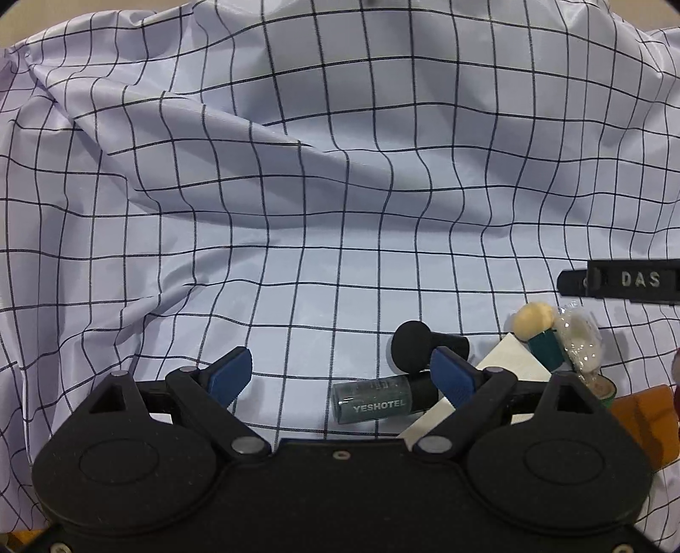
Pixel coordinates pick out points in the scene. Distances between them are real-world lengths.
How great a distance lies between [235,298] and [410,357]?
15.3 centimetres

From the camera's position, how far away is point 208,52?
19.8cm

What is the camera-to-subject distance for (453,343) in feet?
0.756

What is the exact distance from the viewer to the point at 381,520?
41 mm

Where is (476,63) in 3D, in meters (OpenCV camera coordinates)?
(0.115, -0.185, 0.210)

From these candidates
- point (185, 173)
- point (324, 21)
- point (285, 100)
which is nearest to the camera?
point (324, 21)

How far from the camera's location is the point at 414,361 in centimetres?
22.5

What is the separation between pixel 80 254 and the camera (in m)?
0.212

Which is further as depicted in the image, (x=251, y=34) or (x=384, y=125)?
(x=384, y=125)

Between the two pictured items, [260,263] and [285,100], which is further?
[260,263]

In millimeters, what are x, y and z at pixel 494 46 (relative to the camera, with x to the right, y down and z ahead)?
(131, -200, 196)

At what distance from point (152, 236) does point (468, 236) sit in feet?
1.007

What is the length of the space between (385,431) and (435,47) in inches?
12.09

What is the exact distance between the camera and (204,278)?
267 millimetres

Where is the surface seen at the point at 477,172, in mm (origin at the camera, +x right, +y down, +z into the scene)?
(135, -106, 286)

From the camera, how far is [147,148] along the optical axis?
233 mm

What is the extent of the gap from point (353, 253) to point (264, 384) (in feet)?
0.469

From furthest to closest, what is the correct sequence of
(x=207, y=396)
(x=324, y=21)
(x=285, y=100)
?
1. (x=285, y=100)
2. (x=324, y=21)
3. (x=207, y=396)

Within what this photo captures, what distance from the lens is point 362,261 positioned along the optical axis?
0.292 metres

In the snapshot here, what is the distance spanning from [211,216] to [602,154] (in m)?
0.433

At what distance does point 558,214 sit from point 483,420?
1.085 ft

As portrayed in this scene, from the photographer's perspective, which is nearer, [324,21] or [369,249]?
[324,21]

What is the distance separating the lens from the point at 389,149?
26.2cm
